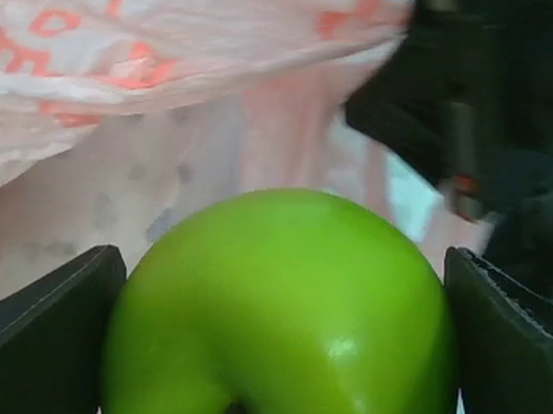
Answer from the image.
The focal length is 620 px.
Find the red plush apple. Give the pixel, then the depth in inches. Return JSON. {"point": null, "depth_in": null}
